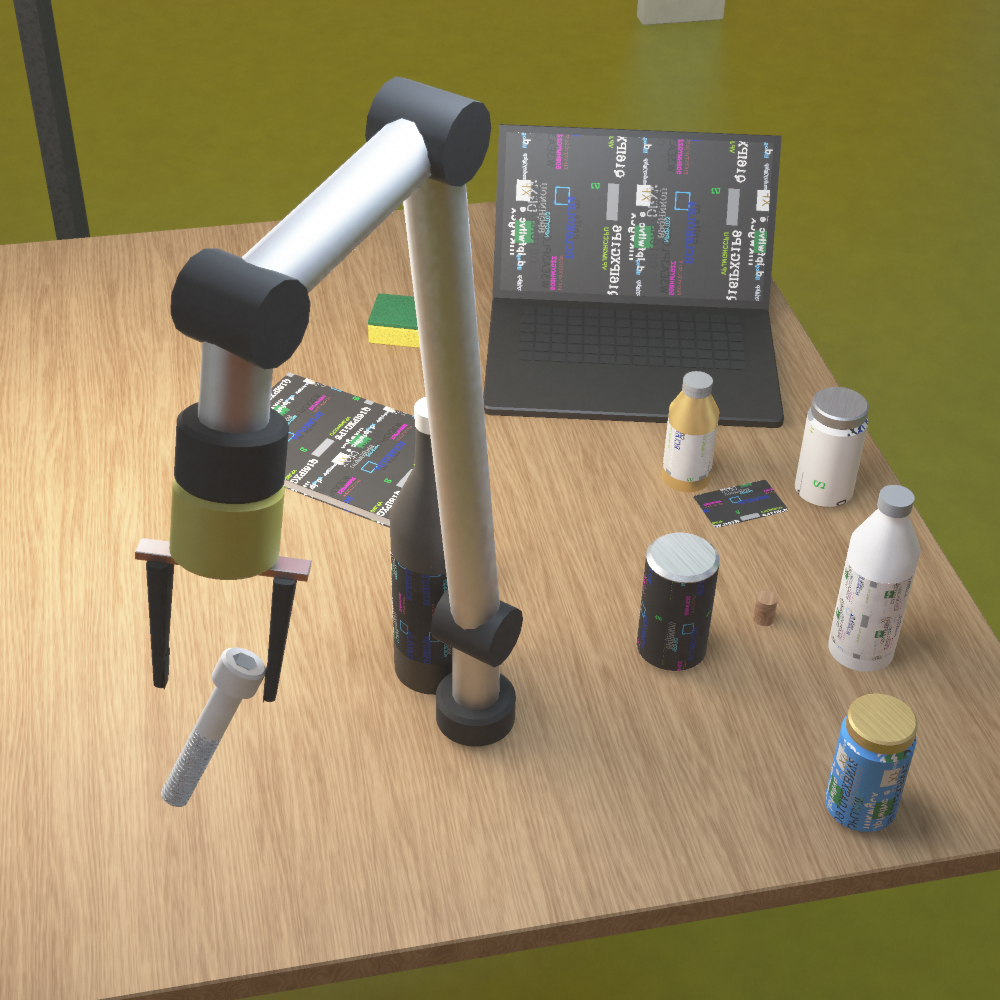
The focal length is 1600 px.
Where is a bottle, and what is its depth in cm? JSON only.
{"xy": [691, 435], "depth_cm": 164.6}
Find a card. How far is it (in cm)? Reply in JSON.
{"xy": [740, 503], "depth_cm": 168.2}
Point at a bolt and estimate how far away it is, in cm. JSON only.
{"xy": [227, 695], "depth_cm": 103.0}
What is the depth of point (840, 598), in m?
1.478
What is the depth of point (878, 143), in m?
4.116
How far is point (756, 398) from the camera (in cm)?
180.5
